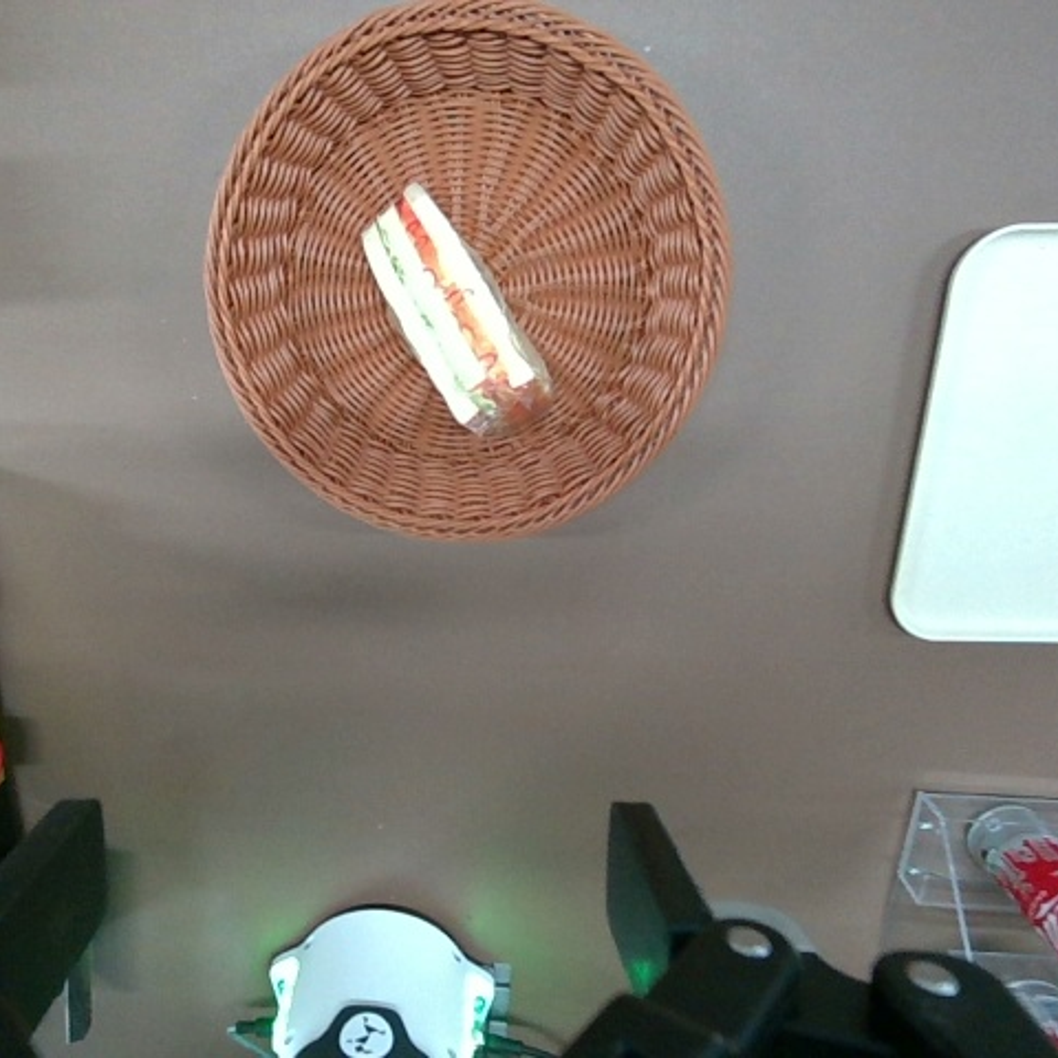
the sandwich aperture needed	5.2cm
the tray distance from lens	54.0cm
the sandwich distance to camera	44.3cm
